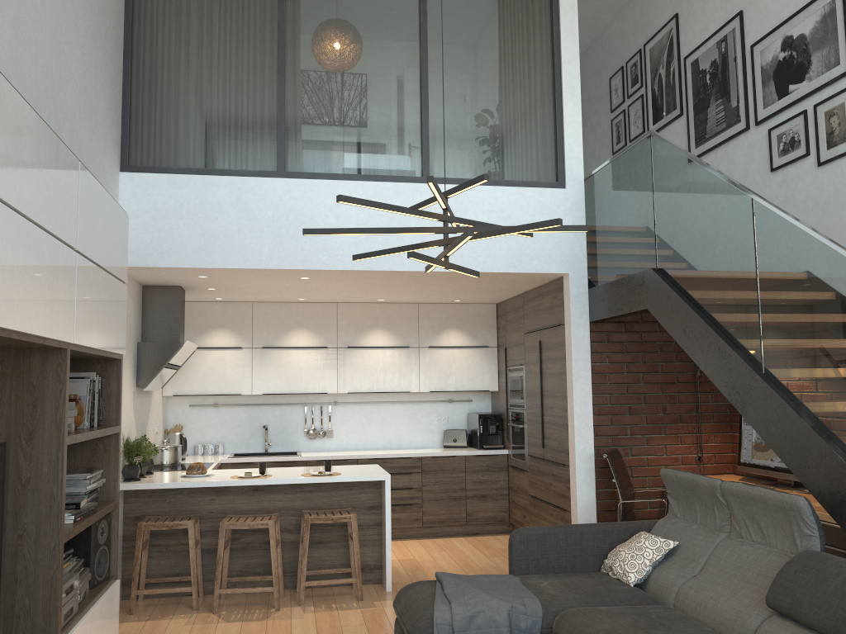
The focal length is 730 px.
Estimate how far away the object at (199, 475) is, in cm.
560.5
